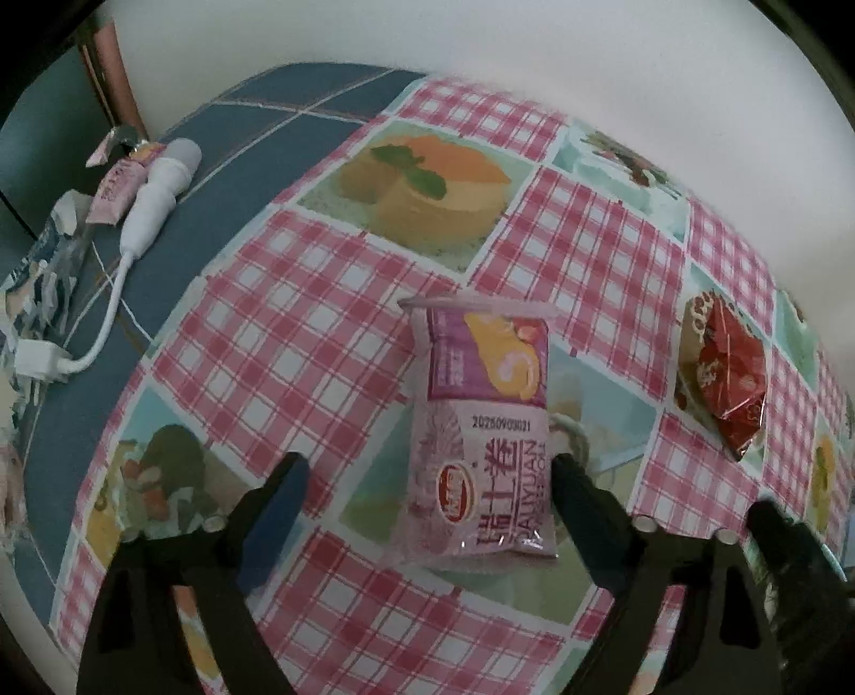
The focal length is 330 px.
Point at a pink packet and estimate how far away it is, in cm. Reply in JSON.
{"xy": [479, 493], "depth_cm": 9.4}
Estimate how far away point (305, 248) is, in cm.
16.3
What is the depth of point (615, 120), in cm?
21.3
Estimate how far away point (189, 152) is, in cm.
16.7
